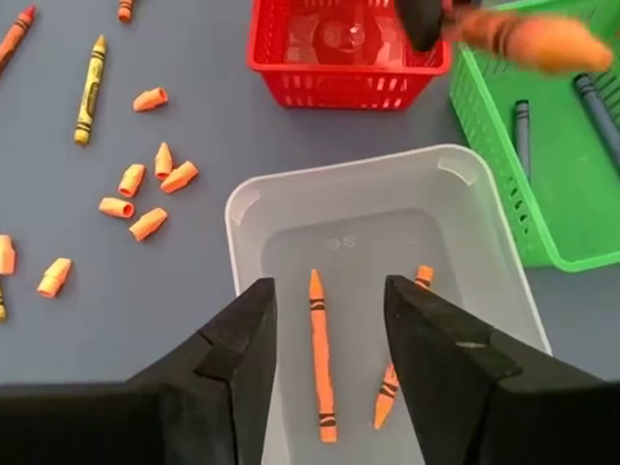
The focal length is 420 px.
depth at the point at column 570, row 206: 26.0 cm
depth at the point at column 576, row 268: 19.4 cm
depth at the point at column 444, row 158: 21.1 cm
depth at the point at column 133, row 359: 23.8 cm
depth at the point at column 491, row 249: 20.9 cm
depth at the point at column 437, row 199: 25.1 cm
